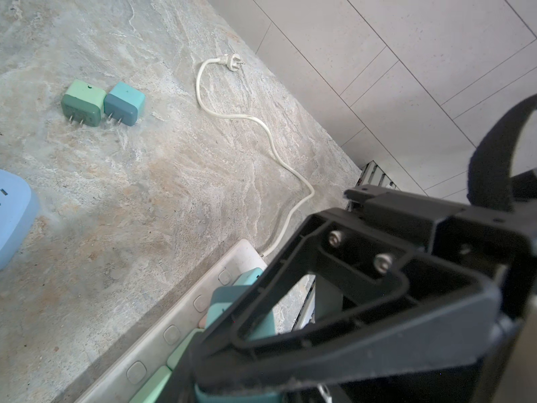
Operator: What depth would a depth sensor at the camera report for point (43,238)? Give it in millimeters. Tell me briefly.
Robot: Point (43,238) sits 209 millimeters from the camera.
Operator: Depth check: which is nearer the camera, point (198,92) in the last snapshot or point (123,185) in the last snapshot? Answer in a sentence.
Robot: Looking at point (198,92) in the last snapshot and point (123,185) in the last snapshot, what sits nearer the lens is point (123,185) in the last snapshot.
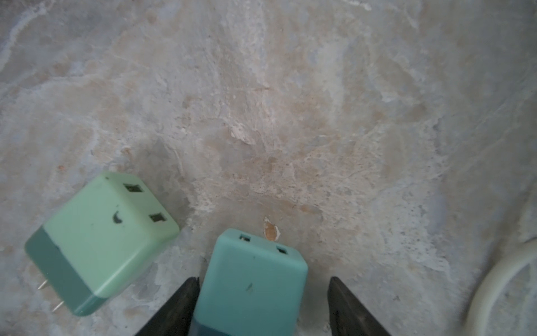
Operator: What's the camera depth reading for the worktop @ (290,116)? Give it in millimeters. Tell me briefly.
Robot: The worktop @ (290,116) appears at a camera distance of 104 millimeters.
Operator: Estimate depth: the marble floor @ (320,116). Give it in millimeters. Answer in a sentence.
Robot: The distance from the camera to the marble floor @ (320,116) is 104 millimeters.
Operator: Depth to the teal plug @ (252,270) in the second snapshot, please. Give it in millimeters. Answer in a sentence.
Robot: The z-distance from the camera to the teal plug @ (252,270) in the second snapshot is 76 millimeters.
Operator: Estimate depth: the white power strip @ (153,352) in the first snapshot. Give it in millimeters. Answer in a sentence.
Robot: The camera's distance to the white power strip @ (153,352) in the first snapshot comes out to 203 millimeters.
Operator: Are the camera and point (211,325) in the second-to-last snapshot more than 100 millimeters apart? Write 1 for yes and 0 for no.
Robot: 0
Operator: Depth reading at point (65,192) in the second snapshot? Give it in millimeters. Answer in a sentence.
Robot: In camera coordinates, point (65,192) in the second snapshot has a depth of 107 millimeters.
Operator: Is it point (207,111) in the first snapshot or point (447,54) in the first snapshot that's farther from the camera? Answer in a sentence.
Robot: Of point (207,111) in the first snapshot and point (447,54) in the first snapshot, the one farther from the camera is point (447,54) in the first snapshot.
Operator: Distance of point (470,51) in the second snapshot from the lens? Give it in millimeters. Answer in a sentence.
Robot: The estimated depth of point (470,51) in the second snapshot from the camera is 103 millimeters.
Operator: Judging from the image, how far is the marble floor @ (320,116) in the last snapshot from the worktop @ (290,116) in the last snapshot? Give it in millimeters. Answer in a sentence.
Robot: The distance separating the marble floor @ (320,116) in the last snapshot and the worktop @ (290,116) in the last snapshot is roughly 16 millimeters.
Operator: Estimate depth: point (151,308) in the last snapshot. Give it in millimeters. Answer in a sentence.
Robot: The distance from the camera to point (151,308) in the last snapshot is 102 millimeters.
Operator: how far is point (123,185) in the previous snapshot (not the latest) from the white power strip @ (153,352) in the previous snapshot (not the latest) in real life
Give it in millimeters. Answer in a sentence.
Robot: distance from the white power strip @ (153,352) in the previous snapshot (not the latest) to point (123,185) in the previous snapshot (not the latest) is roughly 194 millimeters
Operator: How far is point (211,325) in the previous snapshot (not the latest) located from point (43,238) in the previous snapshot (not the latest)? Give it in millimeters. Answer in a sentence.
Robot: Point (211,325) in the previous snapshot (not the latest) and point (43,238) in the previous snapshot (not the latest) sit about 263 millimeters from each other.
